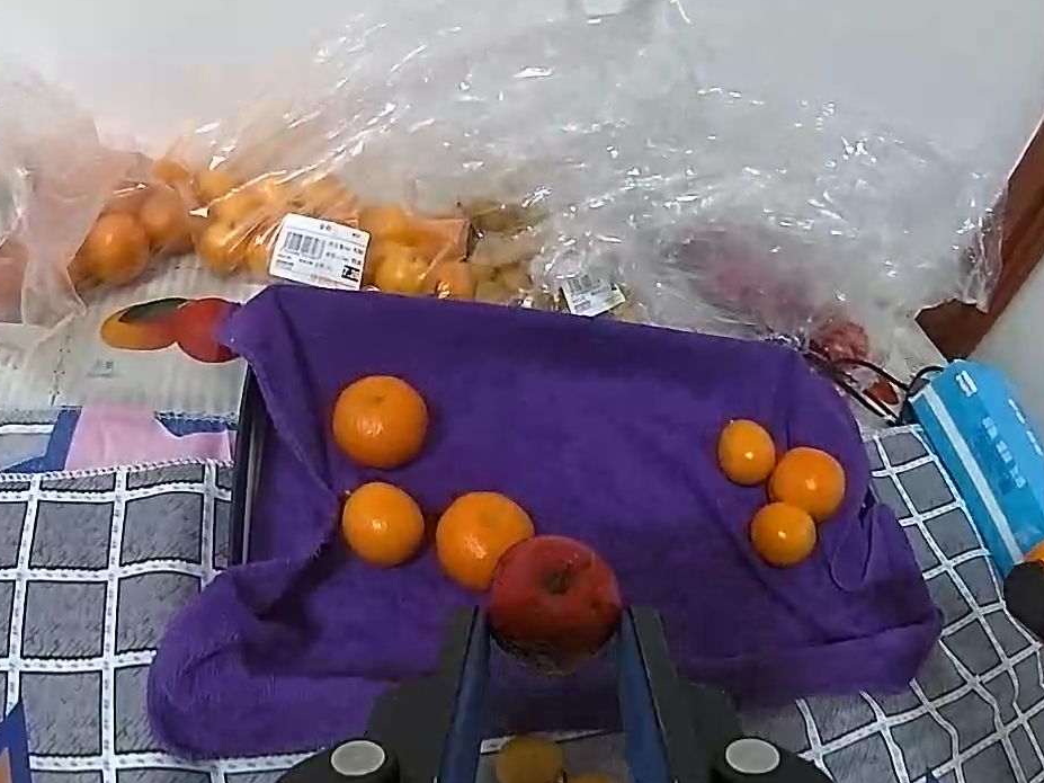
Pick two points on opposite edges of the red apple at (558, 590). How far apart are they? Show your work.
True span ≈ 2.1 cm
Opposite edges: (530, 652), (581, 543)
Span in the image = √((581 - 530)² + (652 - 543)²) = 120 px
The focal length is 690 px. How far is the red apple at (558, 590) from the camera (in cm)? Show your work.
Distance from the camera = focal length · true span / span in the image = 690 · 2.1 / 120 = 12.1 cm
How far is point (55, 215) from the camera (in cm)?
23.6
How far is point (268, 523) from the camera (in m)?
0.26
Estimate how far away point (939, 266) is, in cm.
49.2
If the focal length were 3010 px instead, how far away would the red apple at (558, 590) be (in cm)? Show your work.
Distance from the camera = focal length · true span / span in the image = 3010 · 2.1 / 120 = 52.7 cm
